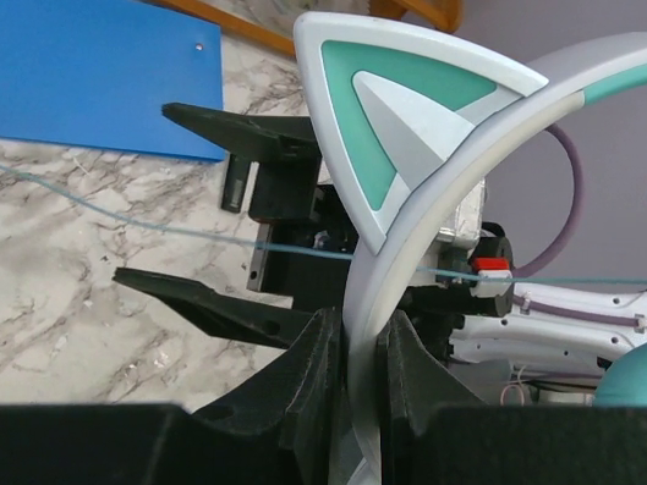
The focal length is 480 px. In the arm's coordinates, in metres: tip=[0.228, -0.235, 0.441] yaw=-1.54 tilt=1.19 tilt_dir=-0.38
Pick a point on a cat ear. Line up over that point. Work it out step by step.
Cat ear: at (399, 92)
Spot straight below the gripper: (56, 325)
Gap right in the picture ~ -0.027 m, ignoring height (the point only appears right of the landing spot because of the viewpoint)
Gap up in the picture ~ 0.050 m
Picture right, in the arm's axes = (cos(yaw), sin(yaw)) = (cos(-1.54), sin(-1.54)) = (0.031, -1.000)
Picture up, in the arm's axes = (-sin(yaw), cos(yaw)) = (1.000, 0.031)
Move = gap right * picture right + gap up * picture up = -0.027 * (0.031, -1.000) + 0.050 * (1.000, 0.031) = (0.049, 0.029) m
Target = tip + move = (0.228, -0.235) + (0.049, 0.029) = (0.277, -0.206) m
Distance to move = sqrt(0.049**2 + 0.029**2) = 0.057 m
Already lined up (within 0.02 m)? 0.057 >= 0.02, so no
